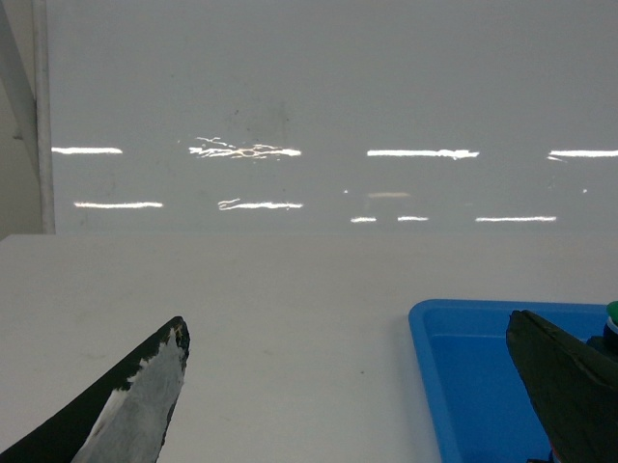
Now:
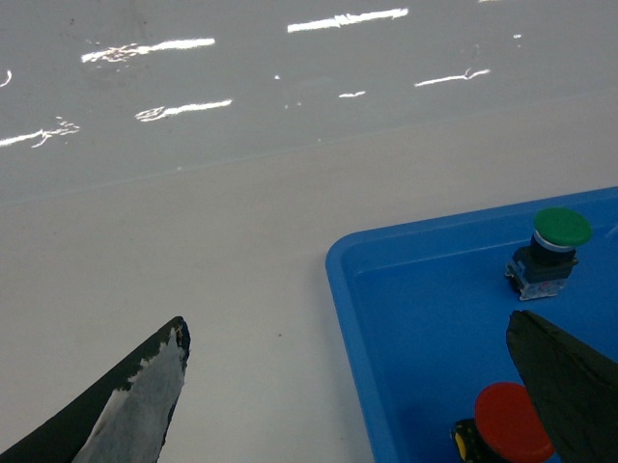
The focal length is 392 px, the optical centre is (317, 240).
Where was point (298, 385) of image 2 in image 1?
[377, 414]
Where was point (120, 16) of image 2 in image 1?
[272, 115]
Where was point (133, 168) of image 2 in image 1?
[245, 226]
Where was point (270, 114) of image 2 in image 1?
[366, 204]
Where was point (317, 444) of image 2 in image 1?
out of view
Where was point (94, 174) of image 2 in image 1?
[214, 225]
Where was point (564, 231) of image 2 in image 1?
out of view
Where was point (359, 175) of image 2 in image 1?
[437, 264]
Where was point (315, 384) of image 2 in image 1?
[392, 416]
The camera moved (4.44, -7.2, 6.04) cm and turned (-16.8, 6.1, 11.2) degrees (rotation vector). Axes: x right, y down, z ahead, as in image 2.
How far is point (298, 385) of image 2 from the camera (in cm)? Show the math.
In image 1: (377, 414)
Lens distortion: small
Corrected for the turn = (377, 414) rotated by (16.8, -6.1, -11.2) degrees = (351, 279)
Shift in y = 279 − 385 = -106 px
Pixels from centre = 279 − 240 = 39 px
Depth = (focal length × move down − pixels from centre × move ahead) / shift = (392 × (-7.2) − 39 × 6.04) / (-106) = (-2822.4 − 235.56) / (-106) = -3057.96 / (-106) = 28.8 cm
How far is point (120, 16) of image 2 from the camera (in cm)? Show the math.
In image 1: (272, 115)
Lens distortion: small
Corrected for the turn = (272, 115) rotated by (16.8, -6.1, -11.2) degrees = (178, -15)
Shift in x = 178 − 120 = 58 px
Pixels from centre = 178 − 317 = -139 px
Depth = (focal length × move right − pixels from centre × move ahead) / shift = (392 × 4.44 − (-139) × 6.04) / 58 = (1740.48 − (-839.56)) / 58 = 2580.04 / 58 = 44.5 cm
